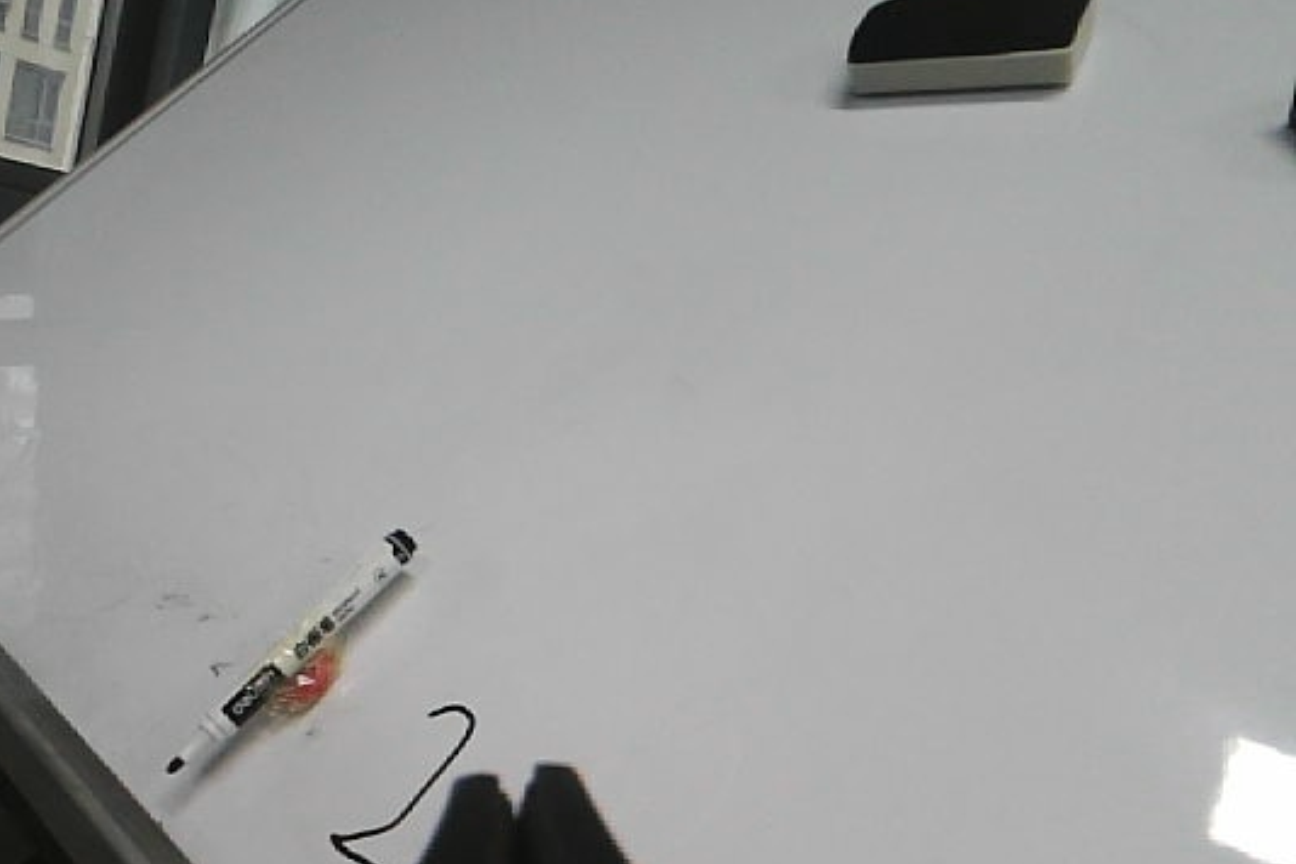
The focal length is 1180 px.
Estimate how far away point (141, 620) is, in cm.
57.4
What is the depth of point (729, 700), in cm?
42.9
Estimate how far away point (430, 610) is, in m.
0.510
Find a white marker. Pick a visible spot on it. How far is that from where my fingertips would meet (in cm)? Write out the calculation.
Where the fingertips would meet: pixel (535, 858), depth ≈ 11.7 cm
White marker: pixel (219, 724), depth ≈ 47.9 cm
Forward = object depth - fingertip depth = 47.9 - 11.7 = 36.2 cm
Right of the fingertips ≈ -12.5 cm
Down from the fingertips ≈ 4.4 cm
Total distance = √(forward² + right² + down²) = √(36.2² + (-12.5)² + 4.4²) = 38.5 cm
